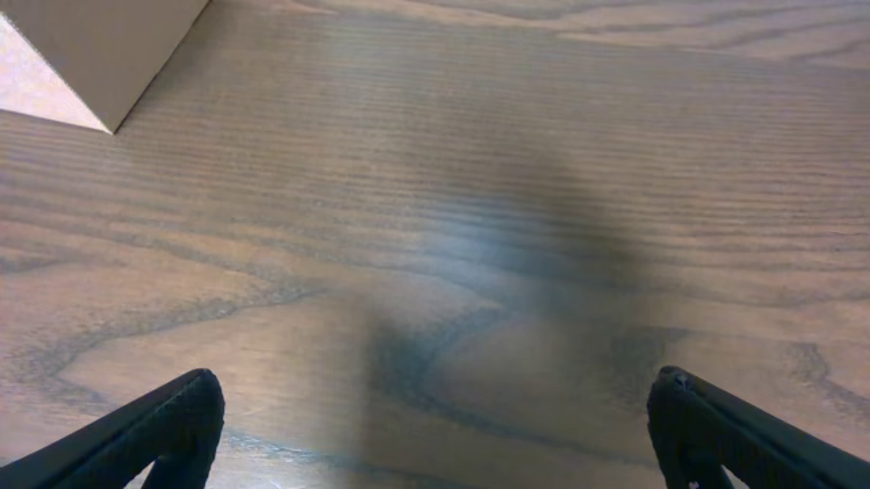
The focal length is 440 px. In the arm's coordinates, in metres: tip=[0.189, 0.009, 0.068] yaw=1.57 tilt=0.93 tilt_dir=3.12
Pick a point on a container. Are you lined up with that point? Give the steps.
Container: at (94, 55)
Going straight down, the gripper lands at: (423, 437)
Gap right in the image: about -0.156 m
Gap up in the image: about 0.157 m
Image right, in the arm's axes = (cos(yaw), sin(yaw)) = (cos(1.57), sin(1.57)) = (0.001, 1.000)
Image up, in the arm's axes = (-sin(yaw), cos(yaw)) = (-1.000, 0.001)
Move = gap right * image right + gap up * image up = -0.156 * (0.001, 1.000) + 0.157 * (-1.000, 0.001) = (-0.157, -0.156) m
Goal = tip + move = (0.189, 0.009) + (-0.157, -0.156) = (0.032, -0.147) m
Length of the move = sqrt((-0.157)^2 + (-0.156)^2) = 0.221 m
Lined up (within 0.02 m)? 0.221 >= 0.02, so no
